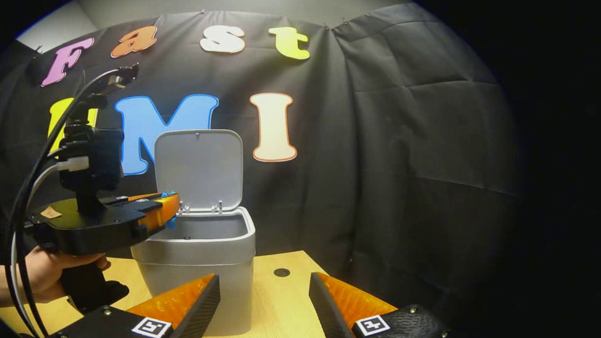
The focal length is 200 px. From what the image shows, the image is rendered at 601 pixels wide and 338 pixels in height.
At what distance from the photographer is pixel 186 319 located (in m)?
0.057

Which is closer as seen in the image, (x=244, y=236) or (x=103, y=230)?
(x=103, y=230)

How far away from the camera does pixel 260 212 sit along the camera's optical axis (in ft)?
2.229

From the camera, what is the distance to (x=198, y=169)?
0.382 meters

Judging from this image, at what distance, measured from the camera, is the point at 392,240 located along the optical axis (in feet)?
2.231

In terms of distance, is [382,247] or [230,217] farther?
[382,247]

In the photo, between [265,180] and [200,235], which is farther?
[265,180]

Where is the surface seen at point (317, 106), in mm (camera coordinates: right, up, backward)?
(79, 292, -775)

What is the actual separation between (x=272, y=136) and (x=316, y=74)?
0.403 m

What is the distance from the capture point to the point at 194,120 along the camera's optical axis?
1.864 feet

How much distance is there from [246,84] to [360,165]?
581 millimetres

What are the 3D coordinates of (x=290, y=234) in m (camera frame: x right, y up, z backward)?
(-0.033, -0.289, -0.732)

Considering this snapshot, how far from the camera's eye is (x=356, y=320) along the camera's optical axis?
0.069 m

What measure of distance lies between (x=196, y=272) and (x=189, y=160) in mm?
263

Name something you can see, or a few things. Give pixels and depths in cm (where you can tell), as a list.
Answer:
- blue paper (172, 225)
- black cloth wall (399, 170): 68.3 cm
- lid (198, 168): 38.2 cm

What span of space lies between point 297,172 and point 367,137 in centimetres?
34.1

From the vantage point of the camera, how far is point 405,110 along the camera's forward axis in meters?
0.656

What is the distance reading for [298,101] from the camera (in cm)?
74.2
